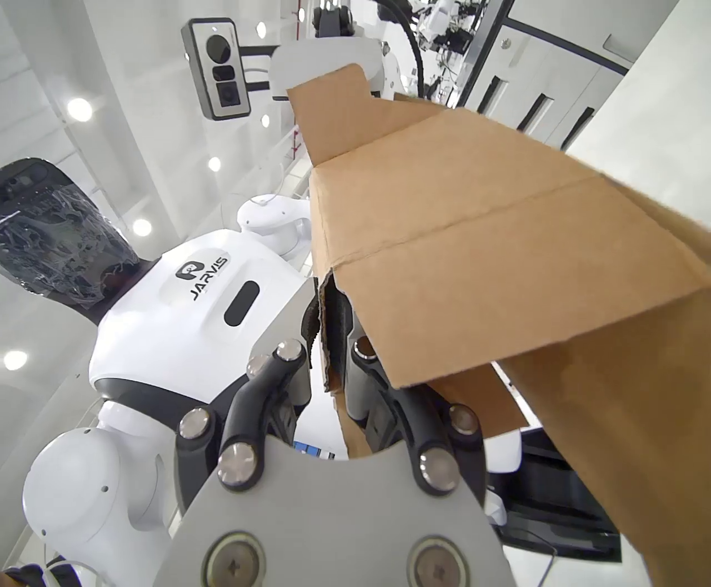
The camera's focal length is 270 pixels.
Question: i need the depth for the surface at <489, 87>
Use meters.
Answer: The depth is 0.697 m.

Question: Looking at this photo, is the surface at <90, 443> farther from the camera than the surface at <602, 164>?
Answer: no

Question: Checking: how far is the surface at <216, 421> from my camera right now in meters?
Answer: Somewhere near 0.067 m.

Question: Is the surface at <555, 107> nearer the camera than the surface at <78, 406>, or is it the reverse?
Answer: The surface at <555, 107> is closer.

Question: For this image, determine the depth of the surface at <367, 369>. Use meters.
Answer: The camera is 0.078 m from the surface at <367, 369>.

Question: Give the 3D distance separating the surface at <216, 421> and the surface at <90, 443>. Use meters.
Answer: That's roughly 0.333 m.

Question: Estimate the true distance between the surface at <367, 369> and the surface at <555, 107>. Use meters.
Answer: Approximately 0.972 m.

